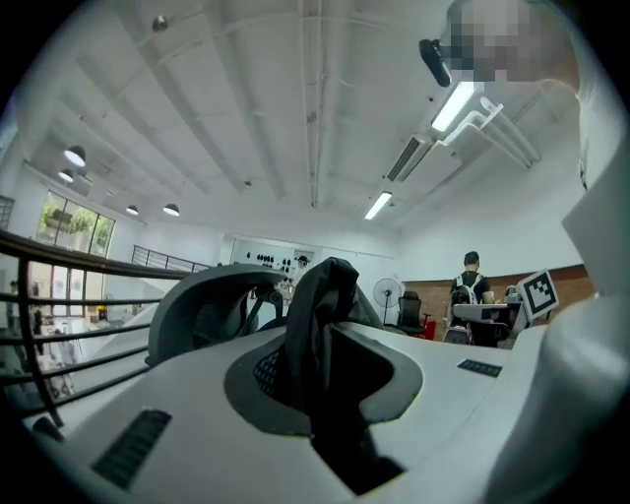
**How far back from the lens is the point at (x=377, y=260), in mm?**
4250 mm

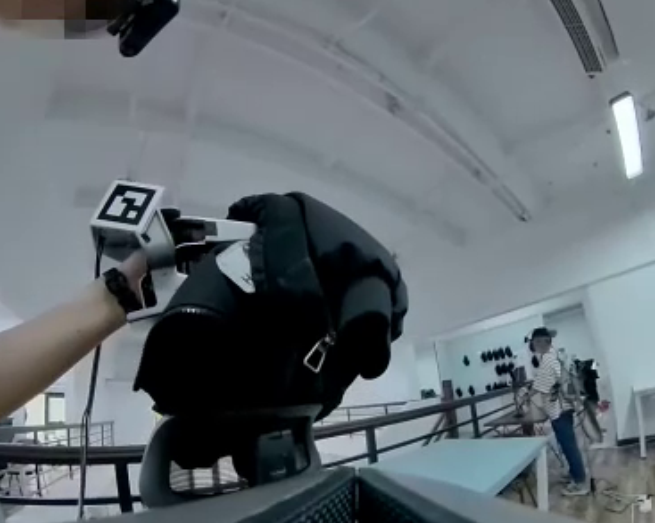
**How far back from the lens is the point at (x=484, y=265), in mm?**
4084 mm

